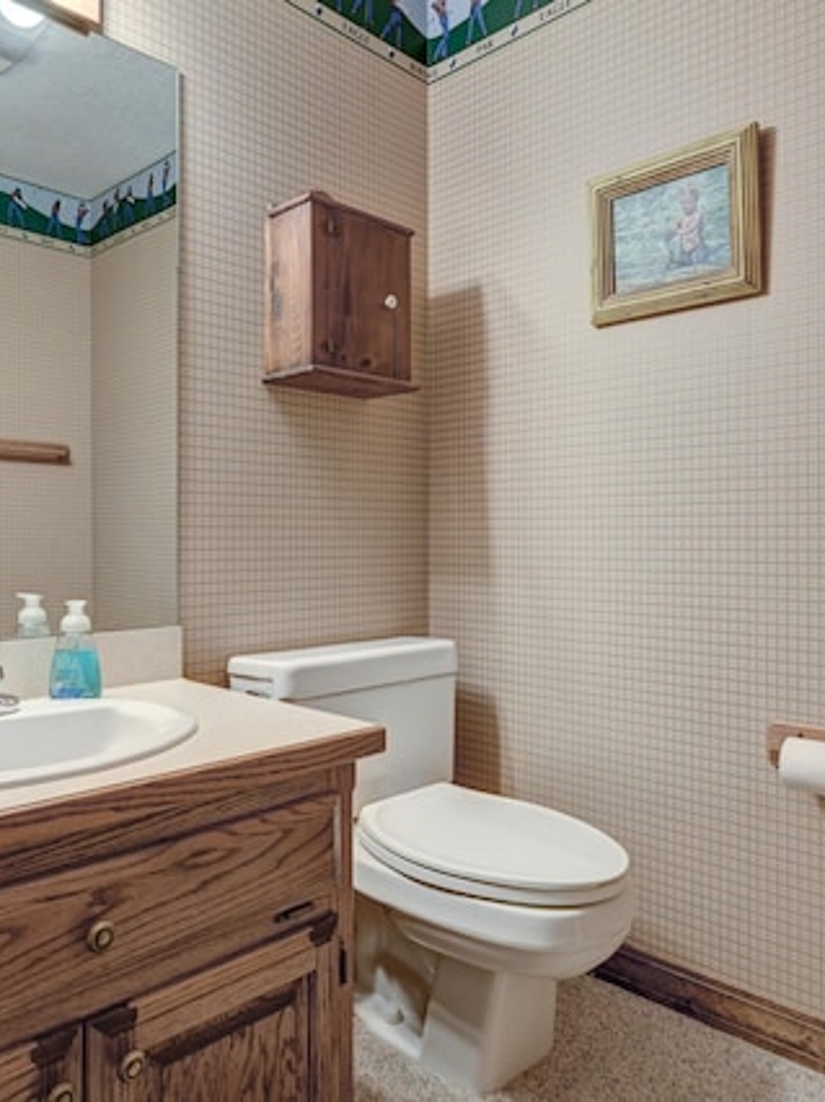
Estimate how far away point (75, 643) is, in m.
1.372
